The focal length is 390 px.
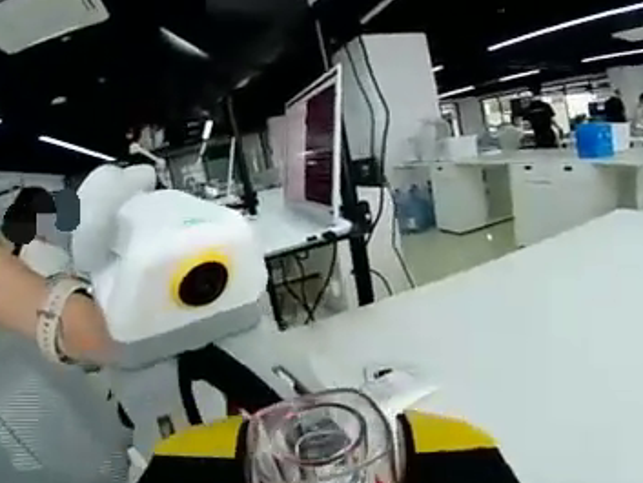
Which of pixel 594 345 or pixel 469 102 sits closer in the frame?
pixel 594 345

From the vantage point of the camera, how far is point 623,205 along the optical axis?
2126 millimetres

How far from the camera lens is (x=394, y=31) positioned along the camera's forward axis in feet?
14.57

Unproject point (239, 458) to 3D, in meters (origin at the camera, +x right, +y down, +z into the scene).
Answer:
(-0.020, 0.053, 0.082)

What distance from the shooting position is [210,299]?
15.2 cm

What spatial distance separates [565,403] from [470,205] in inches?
139.72

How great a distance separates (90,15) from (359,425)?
125.95 inches

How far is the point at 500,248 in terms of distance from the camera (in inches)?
116.93

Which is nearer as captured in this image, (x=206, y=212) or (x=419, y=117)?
(x=206, y=212)

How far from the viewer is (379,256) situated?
2062mm

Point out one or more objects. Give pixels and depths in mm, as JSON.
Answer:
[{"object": "pale beaded wristband", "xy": [57, 318], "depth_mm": 196}]

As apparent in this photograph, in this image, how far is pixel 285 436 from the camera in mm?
96

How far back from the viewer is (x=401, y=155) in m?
4.33

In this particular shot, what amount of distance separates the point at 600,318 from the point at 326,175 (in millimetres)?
449

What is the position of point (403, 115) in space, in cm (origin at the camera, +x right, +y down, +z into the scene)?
(96.3, -148.7, 429.5)

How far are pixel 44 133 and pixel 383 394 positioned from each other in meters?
5.17

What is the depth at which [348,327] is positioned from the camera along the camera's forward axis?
0.54m

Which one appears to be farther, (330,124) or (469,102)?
(469,102)
